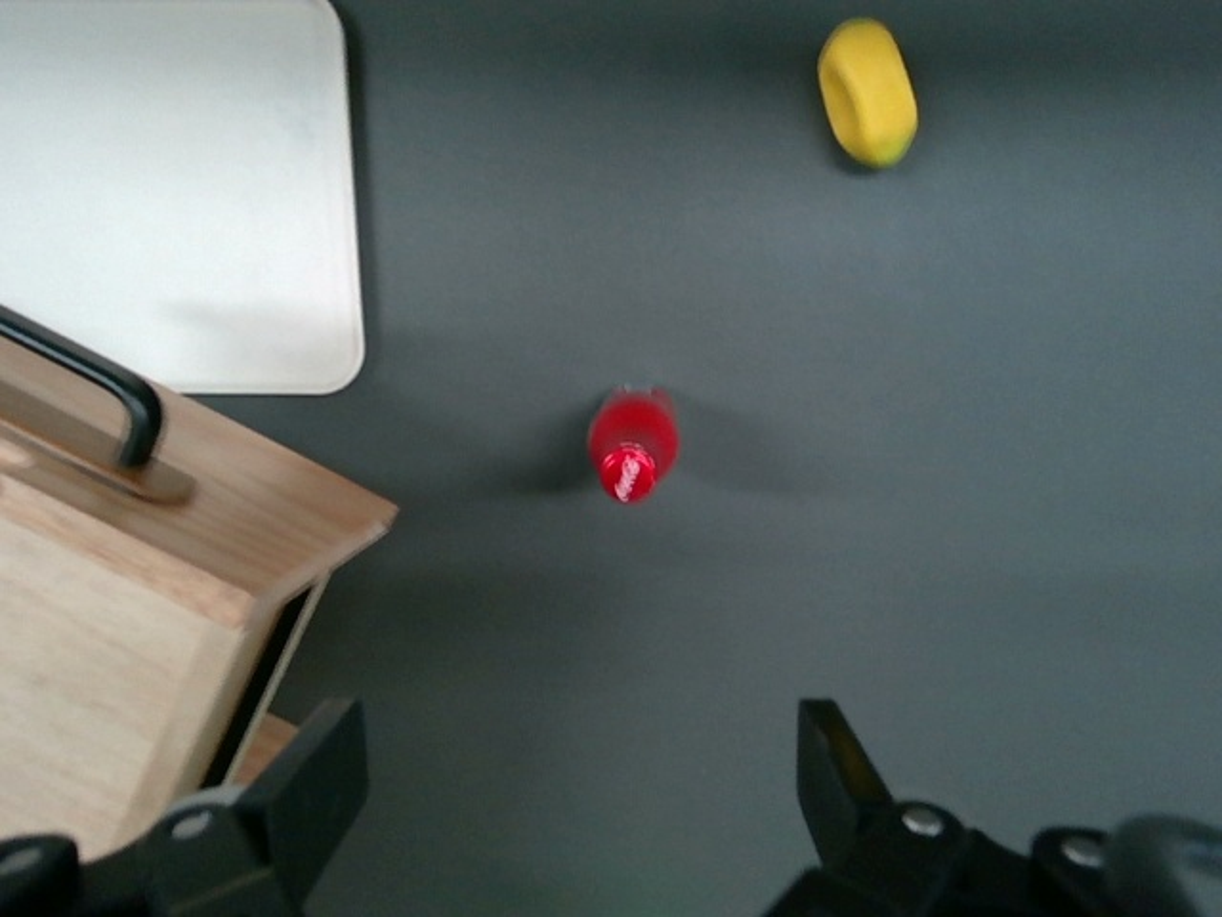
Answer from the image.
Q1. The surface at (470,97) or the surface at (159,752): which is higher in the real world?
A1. The surface at (159,752)

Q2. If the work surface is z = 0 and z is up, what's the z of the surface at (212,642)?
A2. 31.2 centimetres

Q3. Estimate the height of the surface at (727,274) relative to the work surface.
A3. 0.0 centimetres

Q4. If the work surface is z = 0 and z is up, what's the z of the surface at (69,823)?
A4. 30.1 centimetres

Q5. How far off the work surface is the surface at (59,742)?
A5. 30.0 centimetres

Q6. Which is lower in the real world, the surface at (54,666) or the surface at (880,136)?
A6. The surface at (880,136)

